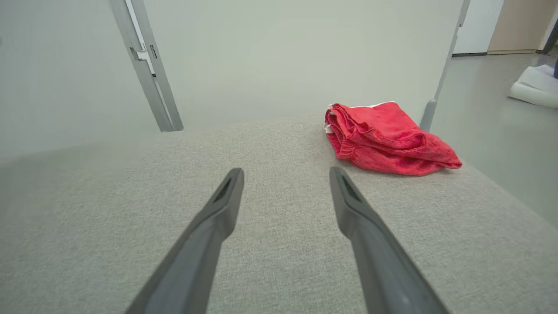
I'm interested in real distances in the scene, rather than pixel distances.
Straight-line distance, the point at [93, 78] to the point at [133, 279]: 68.3 cm.
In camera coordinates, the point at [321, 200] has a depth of 23.9 cm.
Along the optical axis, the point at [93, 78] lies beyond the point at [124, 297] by 44.1 cm.
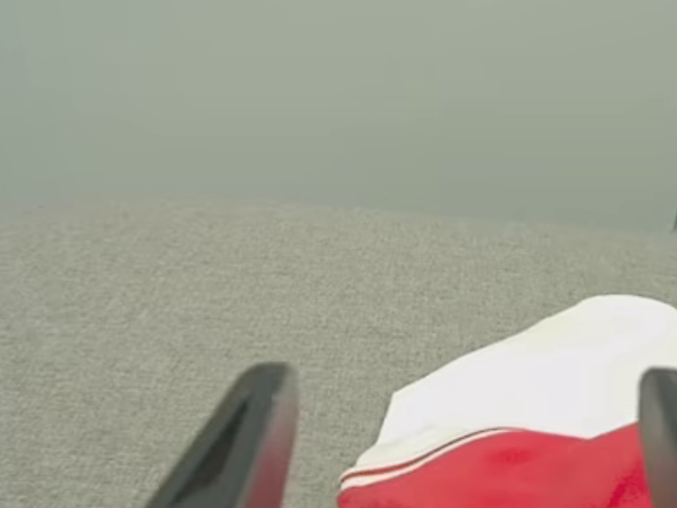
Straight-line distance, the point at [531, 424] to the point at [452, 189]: 53.5 cm.
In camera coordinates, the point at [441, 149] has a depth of 75.4 cm.
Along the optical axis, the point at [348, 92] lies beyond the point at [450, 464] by 53.1 cm.
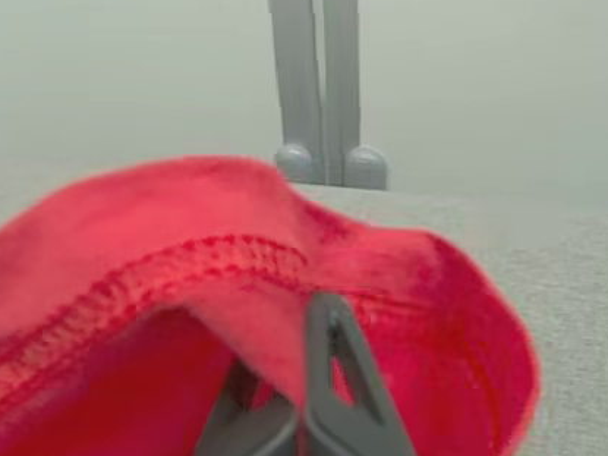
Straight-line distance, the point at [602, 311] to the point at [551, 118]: 37.9 cm.
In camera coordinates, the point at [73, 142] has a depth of 77.1 cm.
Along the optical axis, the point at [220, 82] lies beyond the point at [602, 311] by 40.4 cm.
